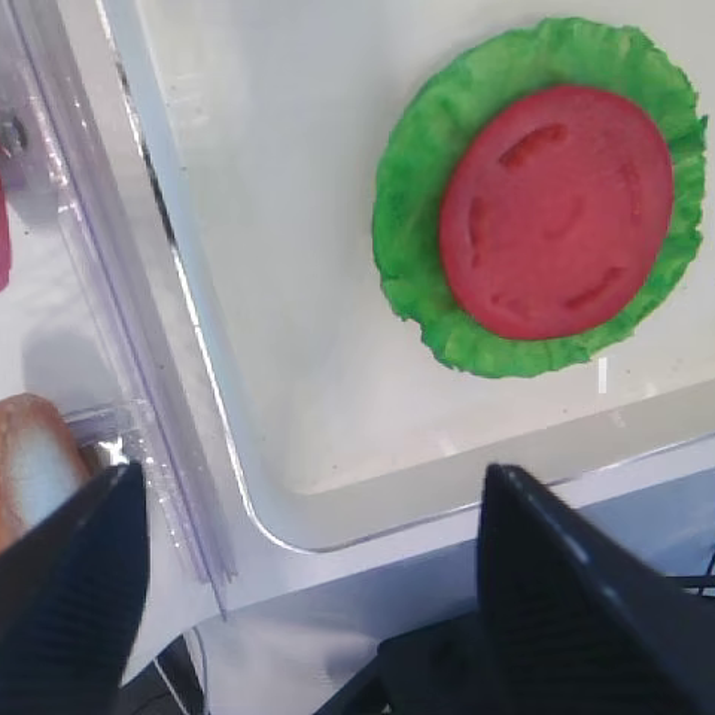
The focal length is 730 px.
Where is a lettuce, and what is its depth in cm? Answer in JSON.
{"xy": [414, 194], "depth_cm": 23.9}
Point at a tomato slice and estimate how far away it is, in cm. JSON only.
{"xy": [556, 207], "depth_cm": 24.0}
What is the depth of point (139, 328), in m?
0.259
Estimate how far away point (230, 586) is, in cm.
30.3
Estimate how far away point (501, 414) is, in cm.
29.9
